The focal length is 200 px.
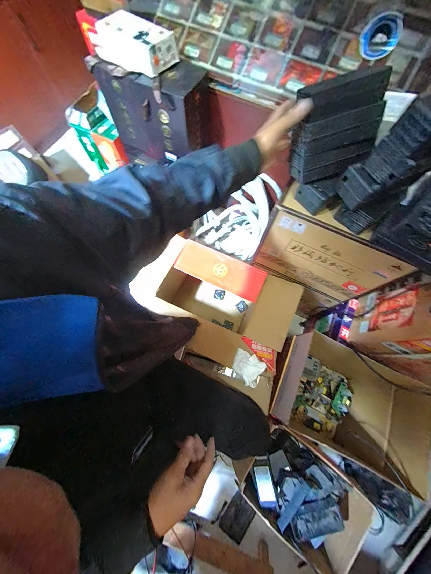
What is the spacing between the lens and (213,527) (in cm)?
74.9

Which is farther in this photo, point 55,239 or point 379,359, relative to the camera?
point 379,359

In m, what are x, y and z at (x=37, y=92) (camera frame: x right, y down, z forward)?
(-1.008, -1.107, 1.143)

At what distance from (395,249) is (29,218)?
63.4 cm

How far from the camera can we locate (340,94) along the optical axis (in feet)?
1.22

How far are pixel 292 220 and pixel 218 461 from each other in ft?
3.19

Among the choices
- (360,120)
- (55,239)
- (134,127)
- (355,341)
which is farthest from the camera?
(134,127)

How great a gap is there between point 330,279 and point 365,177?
35.5cm

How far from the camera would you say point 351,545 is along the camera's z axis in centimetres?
64.0

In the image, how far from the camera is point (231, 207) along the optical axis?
40.58 inches

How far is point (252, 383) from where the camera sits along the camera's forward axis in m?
0.66

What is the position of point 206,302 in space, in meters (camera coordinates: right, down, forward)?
(-0.046, 0.080, 1.068)

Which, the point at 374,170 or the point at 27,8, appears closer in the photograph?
the point at 374,170

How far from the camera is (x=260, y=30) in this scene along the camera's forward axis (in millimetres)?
678

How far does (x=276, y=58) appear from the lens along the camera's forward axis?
2.233ft

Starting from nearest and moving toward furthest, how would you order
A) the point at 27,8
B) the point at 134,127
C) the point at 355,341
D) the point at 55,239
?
the point at 55,239 → the point at 355,341 → the point at 134,127 → the point at 27,8

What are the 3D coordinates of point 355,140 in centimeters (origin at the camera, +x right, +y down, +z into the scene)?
(28.8, -30.1, 41.4)

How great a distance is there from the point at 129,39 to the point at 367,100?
762 mm

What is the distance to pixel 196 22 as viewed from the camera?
27.92 inches

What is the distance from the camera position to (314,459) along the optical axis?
75.2cm

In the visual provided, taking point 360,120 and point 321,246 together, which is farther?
point 321,246

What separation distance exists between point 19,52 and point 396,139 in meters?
1.77

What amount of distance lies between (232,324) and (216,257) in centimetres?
37.2
